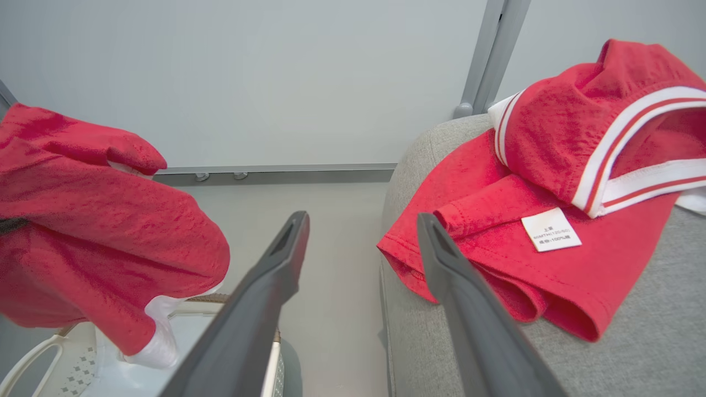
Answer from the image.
From where this photo was taken, how far away is the spot at <94, 355>, in centimetres? Answer in JSON.
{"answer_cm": 35.8}

In this picture, how far from the camera is the spot at <347, 165>, in centimetres? Answer in JSON.
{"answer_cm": 69.8}

Of the spot at <138, 231> and the spot at <538, 316>, which is a longer way from the camera? Answer in JSON.
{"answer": "spot at <138, 231>"}

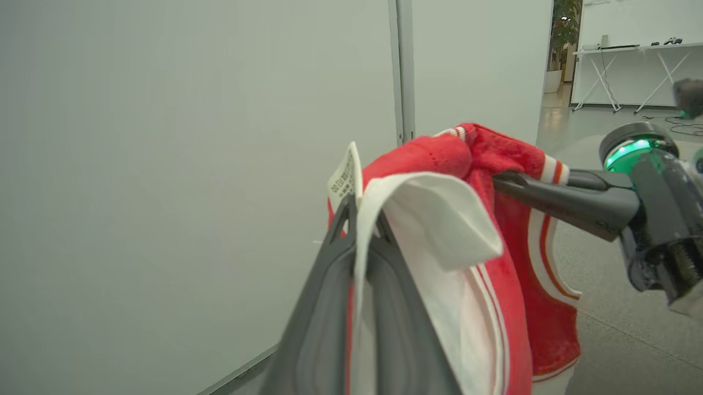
From where this photo was taken, how far away is the spot at <90, 293>, in centimetres? Answer in JSON.
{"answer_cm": 40.5}

In this picture, how far from the camera is the spot at <628, 43>, in centimetres? Answer in JSON.
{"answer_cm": 276.9}

Of the spot at <615, 49> and the spot at <583, 378>, which is a longer way from the camera? Answer in JSON.
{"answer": "spot at <615, 49>"}

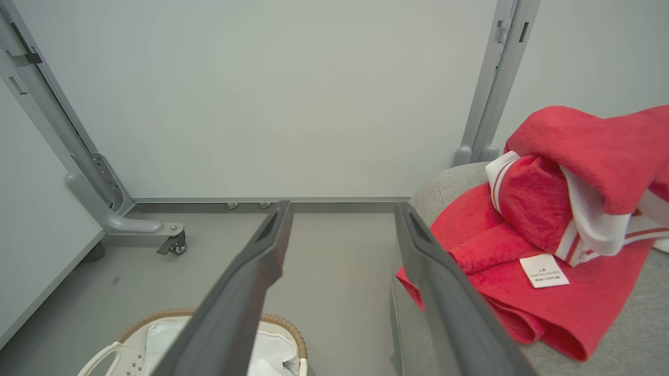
From where this photo was taken, how far away is the spot at <534, 267>, in centimetres? Answer in JSON.
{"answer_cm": 21.2}

In this picture, how far from the camera is the spot at <334, 267>, in centimetres? Answer in JSON.
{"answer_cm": 64.1}

Of the spot at <414, 67> and the spot at <151, 136>, which is a longer way from the camera? Answer in JSON.
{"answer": "spot at <151, 136>"}

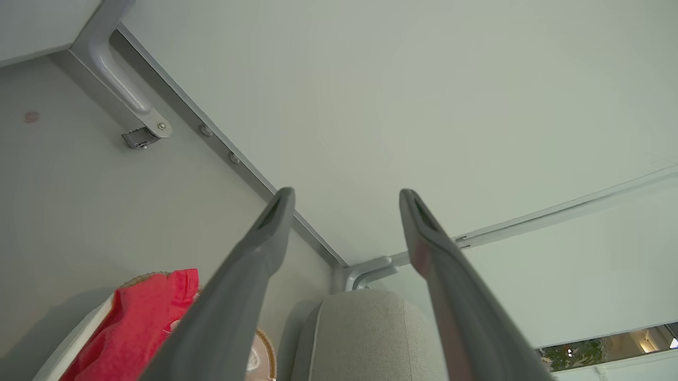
From where this photo was taken, how far away is the spot at <509, 76>, in centimetres? Answer in JSON.
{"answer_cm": 51.4}

In this picture, how far from the camera is the spot at <444, 71>, in centimetres? Answer in JSON.
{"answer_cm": 52.1}

Of the spot at <316, 246> and the spot at <169, 263>, which is a longer way from the camera? Answer in JSON.
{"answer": "spot at <316, 246>"}

